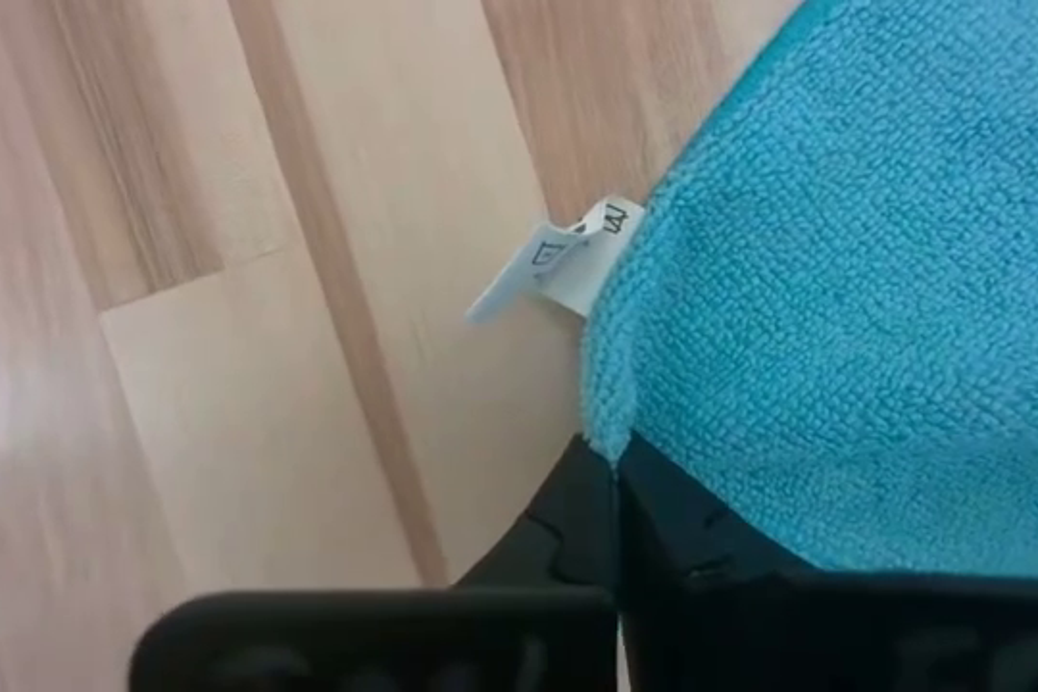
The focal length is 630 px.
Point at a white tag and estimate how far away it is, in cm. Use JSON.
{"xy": [560, 266], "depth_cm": 10.7}
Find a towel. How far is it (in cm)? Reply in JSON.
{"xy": [867, 335], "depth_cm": 10.6}
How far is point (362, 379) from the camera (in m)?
0.110
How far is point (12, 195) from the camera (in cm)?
11.3
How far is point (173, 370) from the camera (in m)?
0.112
